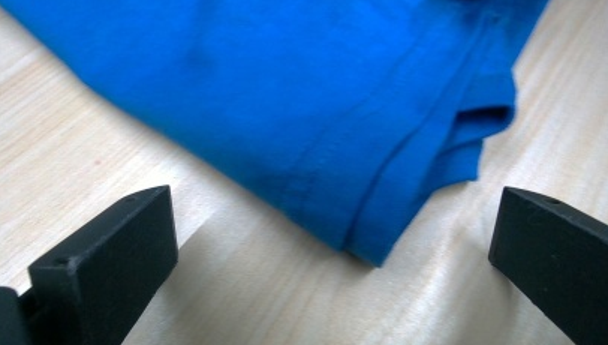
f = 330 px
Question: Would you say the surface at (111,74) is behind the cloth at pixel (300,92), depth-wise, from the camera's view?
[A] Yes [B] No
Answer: [A]

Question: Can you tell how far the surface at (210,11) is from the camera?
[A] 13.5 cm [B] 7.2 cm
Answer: [A]

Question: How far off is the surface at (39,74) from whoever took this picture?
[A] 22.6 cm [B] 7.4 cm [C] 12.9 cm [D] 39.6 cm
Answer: [C]

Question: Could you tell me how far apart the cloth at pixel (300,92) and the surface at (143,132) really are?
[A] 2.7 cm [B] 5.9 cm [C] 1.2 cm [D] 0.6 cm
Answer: [B]

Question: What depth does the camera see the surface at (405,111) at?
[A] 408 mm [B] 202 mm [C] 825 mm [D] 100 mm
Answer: [D]

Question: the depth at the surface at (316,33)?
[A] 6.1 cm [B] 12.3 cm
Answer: [B]

